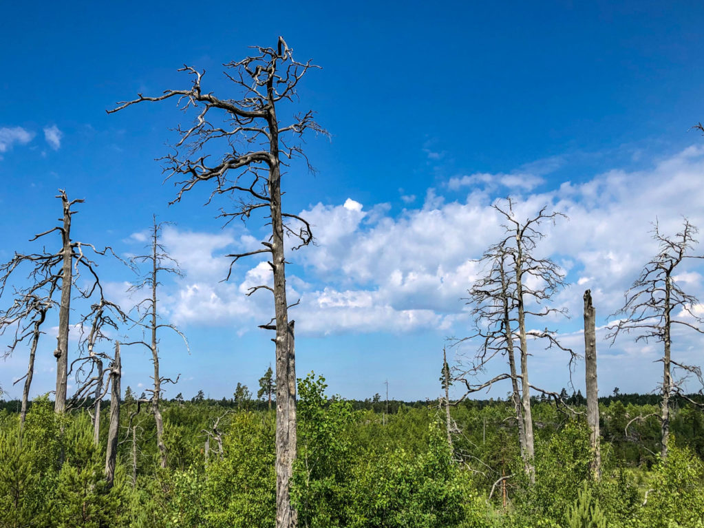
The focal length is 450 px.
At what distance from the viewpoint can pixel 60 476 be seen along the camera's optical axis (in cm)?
1292

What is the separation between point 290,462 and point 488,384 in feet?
34.7

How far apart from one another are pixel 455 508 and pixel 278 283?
7227 millimetres

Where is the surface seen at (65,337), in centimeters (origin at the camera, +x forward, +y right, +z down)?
(1490, -943, 243)

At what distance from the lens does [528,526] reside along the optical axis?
34.5 feet

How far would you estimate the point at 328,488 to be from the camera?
11.5 m

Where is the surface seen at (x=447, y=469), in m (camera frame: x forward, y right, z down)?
(11.85, 2.51, 5.39)

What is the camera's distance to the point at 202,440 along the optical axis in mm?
53572

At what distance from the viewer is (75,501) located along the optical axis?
12520 mm

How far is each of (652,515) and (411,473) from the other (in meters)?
5.48

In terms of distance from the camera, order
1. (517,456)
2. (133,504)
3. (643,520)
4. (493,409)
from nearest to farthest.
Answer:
1. (643,520)
2. (517,456)
3. (133,504)
4. (493,409)

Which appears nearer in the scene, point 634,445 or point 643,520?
point 643,520

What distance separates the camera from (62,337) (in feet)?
48.7

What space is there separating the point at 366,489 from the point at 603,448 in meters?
9.51

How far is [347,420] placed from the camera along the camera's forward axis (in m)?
12.3

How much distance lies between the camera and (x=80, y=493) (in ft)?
41.6

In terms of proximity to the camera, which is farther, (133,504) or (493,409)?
(493,409)

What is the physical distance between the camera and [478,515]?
11295 millimetres

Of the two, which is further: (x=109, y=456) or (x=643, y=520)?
(x=109, y=456)

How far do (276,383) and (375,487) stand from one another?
161 inches

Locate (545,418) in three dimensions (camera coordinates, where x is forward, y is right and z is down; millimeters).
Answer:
(66169, 28295, 22568)

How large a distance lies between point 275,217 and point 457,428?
1319cm

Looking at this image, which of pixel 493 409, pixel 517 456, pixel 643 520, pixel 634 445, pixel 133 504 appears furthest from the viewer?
pixel 493 409
